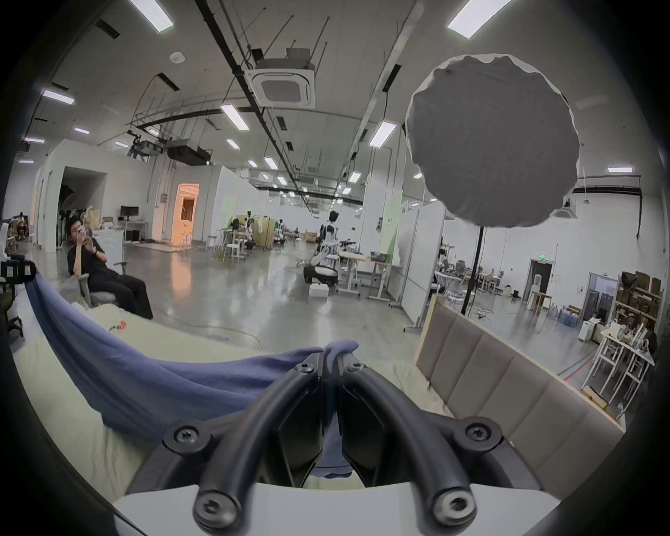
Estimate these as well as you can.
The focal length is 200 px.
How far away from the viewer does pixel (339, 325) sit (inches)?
Roughly 95.0 inches from the viewpoint.
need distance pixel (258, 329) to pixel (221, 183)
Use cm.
About 607.6 centimeters.
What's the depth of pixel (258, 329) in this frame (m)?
It's 1.948 meters away.
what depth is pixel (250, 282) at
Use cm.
It's roughly 348.8 centimeters from the lens.
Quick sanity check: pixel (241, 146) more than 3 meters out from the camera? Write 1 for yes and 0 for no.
1
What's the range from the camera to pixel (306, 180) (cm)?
I'd estimate 736.3 centimeters.
